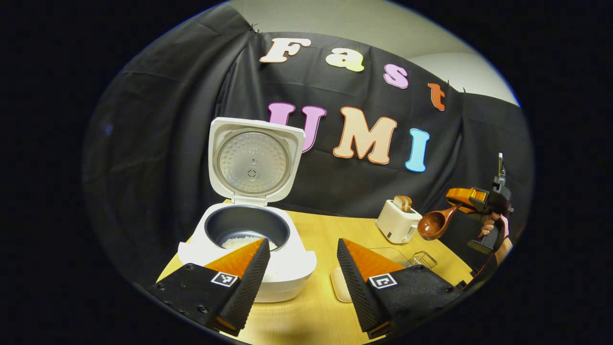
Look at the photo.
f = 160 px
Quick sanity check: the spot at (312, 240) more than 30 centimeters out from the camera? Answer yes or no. yes
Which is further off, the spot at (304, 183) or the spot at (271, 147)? the spot at (304, 183)
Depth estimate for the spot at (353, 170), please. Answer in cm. 76.3 centimeters
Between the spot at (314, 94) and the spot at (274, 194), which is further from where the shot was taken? the spot at (314, 94)
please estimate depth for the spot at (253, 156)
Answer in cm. 34.5 centimeters
